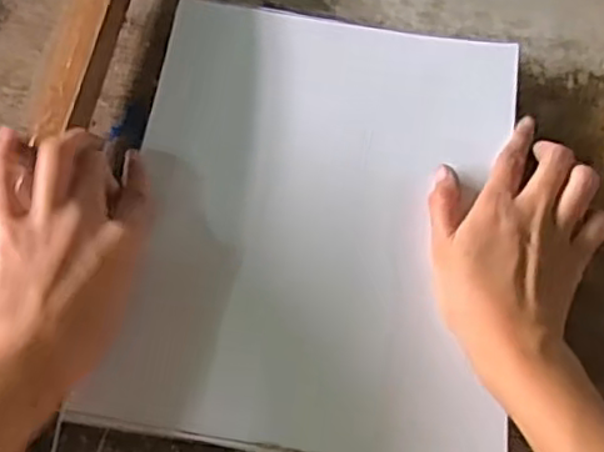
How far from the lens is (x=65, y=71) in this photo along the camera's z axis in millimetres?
419

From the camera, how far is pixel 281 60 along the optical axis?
469mm

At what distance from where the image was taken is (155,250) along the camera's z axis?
1.360ft

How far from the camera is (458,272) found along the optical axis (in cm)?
40.1

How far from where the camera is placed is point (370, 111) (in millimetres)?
459

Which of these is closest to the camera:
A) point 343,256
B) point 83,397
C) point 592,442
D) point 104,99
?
point 592,442

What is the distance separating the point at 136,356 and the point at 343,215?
0.14m

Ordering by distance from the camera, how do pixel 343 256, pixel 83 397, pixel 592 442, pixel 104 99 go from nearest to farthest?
1. pixel 592 442
2. pixel 83 397
3. pixel 343 256
4. pixel 104 99

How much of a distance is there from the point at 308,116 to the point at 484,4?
17.0 cm

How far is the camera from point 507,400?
0.36m

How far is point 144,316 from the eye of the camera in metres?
0.40

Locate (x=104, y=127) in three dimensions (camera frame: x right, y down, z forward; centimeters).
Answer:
(-12.2, -6.1, 45.9)

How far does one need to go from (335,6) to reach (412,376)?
0.26 metres

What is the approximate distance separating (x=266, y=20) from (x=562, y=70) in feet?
0.66

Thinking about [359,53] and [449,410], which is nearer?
[449,410]

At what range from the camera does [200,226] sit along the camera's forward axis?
0.42 metres

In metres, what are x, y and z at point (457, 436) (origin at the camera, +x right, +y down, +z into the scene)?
(0.079, 0.107, 0.393)

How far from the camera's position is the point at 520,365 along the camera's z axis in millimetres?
365

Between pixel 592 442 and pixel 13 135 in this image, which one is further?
pixel 13 135

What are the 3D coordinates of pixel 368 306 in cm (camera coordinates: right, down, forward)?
(3.6, 4.3, 41.1)

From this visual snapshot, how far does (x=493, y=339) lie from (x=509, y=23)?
24.7 cm

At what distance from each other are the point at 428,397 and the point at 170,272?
0.498ft

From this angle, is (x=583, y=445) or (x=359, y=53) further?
(x=359, y=53)
